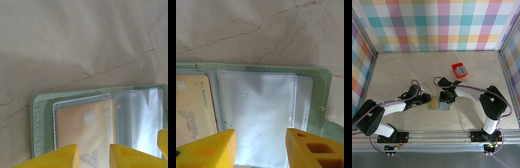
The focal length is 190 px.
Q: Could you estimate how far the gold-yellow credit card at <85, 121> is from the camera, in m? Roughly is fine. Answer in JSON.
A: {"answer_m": 0.13}
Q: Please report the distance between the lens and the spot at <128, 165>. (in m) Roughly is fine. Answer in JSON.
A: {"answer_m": 0.07}
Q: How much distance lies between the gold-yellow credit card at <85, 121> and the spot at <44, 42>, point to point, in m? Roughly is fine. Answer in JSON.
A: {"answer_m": 0.06}
